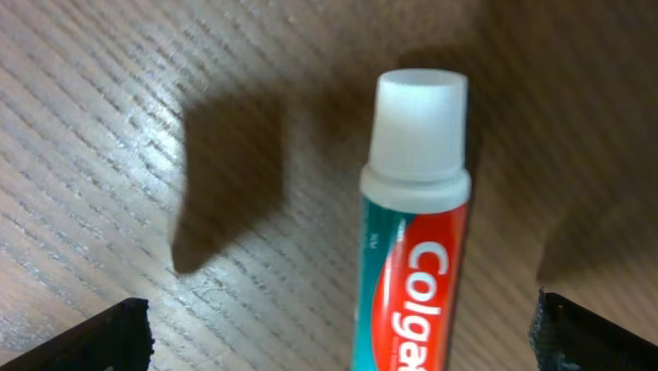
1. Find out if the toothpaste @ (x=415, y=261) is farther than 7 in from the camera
Nope
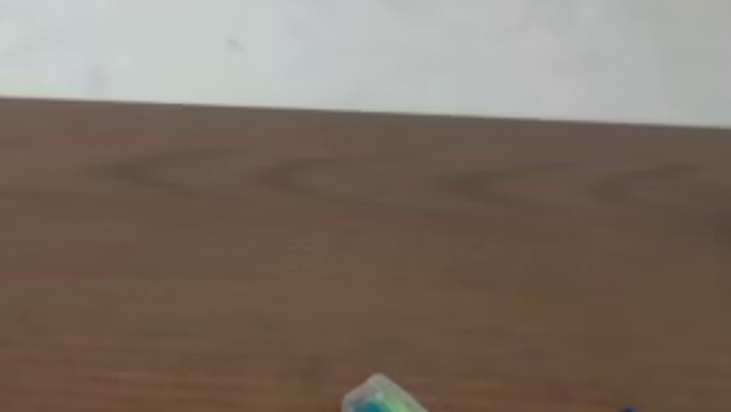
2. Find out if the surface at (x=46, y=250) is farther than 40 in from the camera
Nope
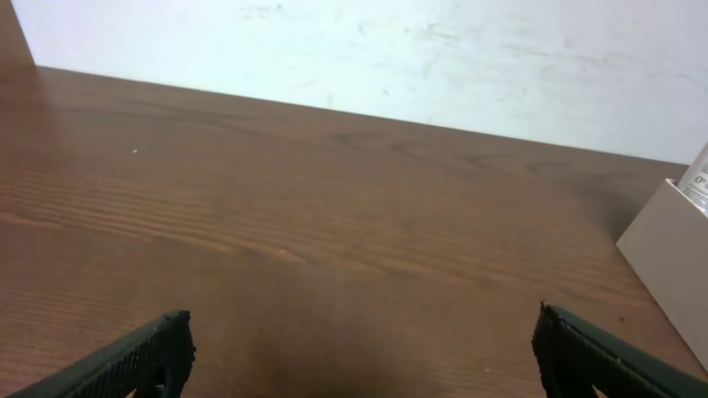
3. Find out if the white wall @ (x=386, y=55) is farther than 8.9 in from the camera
Yep
